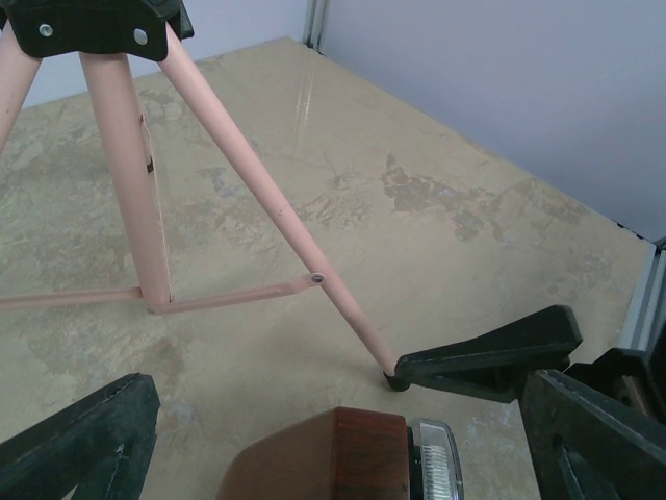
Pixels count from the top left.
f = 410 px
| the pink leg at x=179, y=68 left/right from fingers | 6.8 cm to the left |
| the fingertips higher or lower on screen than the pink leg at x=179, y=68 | lower |
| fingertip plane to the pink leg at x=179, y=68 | 11.5 cm |
